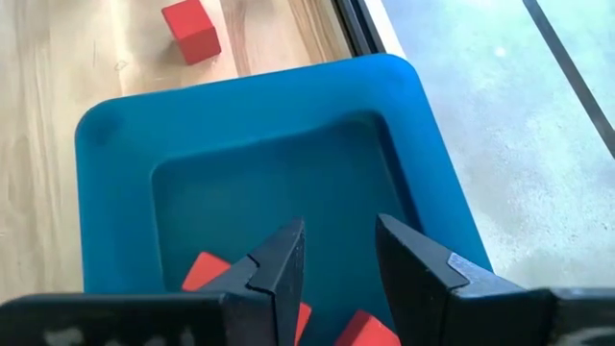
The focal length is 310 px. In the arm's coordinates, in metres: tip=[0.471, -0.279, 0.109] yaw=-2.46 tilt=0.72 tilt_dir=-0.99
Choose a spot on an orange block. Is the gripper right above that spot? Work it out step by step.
Orange block: at (209, 265)
Spot straight below the gripper: (312, 256)
Offset right in the image ≈ -0.064 m
Offset up in the image ≈ -0.009 m
Image right, in the arm's axes = (cos(yaw), sin(yaw)) = (cos(-2.46), sin(-2.46)) = (-0.777, -0.630)
Image up, in the arm's axes = (-sin(yaw), cos(yaw)) = (0.630, -0.777)
Move = offset right × image right + offset up × image up = -0.064 × (-0.777, -0.630) + (-0.009) × (0.630, -0.777) = (0.044, 0.047) m
New position = tip + move = (0.471, -0.279) + (0.044, 0.047) = (0.515, -0.232) m
Distance to move = √(0.044² + 0.047²) = 0.064 m
Lined up (within 0.02 m)? 0.064 ≥ 0.02, so no
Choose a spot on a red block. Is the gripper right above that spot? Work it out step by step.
Red block: at (188, 22)
Spot straight below the gripper: (312, 256)
Offset right in the image ≈ -0.095 m
Offset up in the image ≈ 0.158 m
Image right, in the arm's axes = (cos(yaw), sin(yaw)) = (cos(-2.46), sin(-2.46)) = (-0.777, -0.630)
Image up, in the arm's axes = (-sin(yaw), cos(yaw)) = (0.630, -0.777)
Move = offset right × image right + offset up × image up = -0.095 × (-0.777, -0.630) + 0.158 × (0.630, -0.777) = (0.173, -0.063) m
New position = tip + move = (0.471, -0.279) + (0.173, -0.063) = (0.644, -0.342) m
Distance to move = √(0.173² + (-0.063)²) = 0.184 m
Lined up (within 0.02 m)? 0.184 ≥ 0.02, so no
